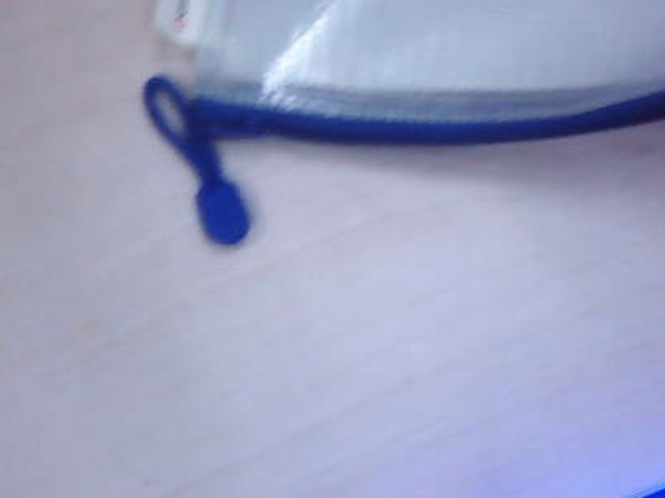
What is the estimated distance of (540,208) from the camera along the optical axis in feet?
0.789

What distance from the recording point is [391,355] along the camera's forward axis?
226 millimetres

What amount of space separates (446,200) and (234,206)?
0.223ft

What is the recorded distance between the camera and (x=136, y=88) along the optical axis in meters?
0.244

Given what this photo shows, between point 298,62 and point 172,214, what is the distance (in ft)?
0.218

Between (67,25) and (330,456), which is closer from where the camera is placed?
(330,456)

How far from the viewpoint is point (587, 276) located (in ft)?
0.773

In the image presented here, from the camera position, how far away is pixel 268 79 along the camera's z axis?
247mm

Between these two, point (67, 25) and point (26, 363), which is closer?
point (26, 363)

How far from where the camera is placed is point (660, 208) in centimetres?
24.2

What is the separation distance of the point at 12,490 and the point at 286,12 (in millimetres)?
175

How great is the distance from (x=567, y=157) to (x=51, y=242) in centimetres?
16.8

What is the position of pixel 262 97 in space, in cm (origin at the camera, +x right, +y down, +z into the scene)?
(-2.3, -5.0, 24.5)

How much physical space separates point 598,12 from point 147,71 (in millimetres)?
154

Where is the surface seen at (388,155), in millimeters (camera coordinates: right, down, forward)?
(18, -30, 243)

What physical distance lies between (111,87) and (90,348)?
0.087m

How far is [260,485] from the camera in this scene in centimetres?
21.4

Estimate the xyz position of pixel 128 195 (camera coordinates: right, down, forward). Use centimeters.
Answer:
(-6.6, -1.7, 23.5)

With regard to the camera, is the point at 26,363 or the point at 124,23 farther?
the point at 124,23

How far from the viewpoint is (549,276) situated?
0.235 meters

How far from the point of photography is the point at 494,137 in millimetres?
244
